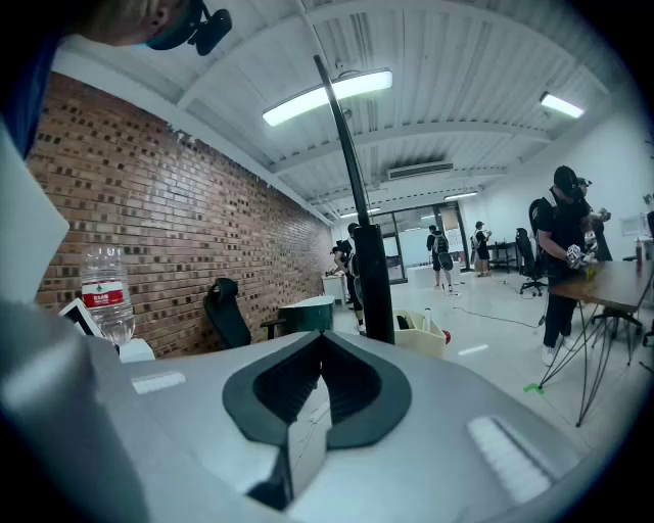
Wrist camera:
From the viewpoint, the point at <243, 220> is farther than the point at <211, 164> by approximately 0.39 metres.
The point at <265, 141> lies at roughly 1.62 metres from the camera.
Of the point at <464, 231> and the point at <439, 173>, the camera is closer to the point at <439, 173>.
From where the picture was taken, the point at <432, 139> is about 1.71 metres away.
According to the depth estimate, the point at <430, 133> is 1.44 metres from the camera.
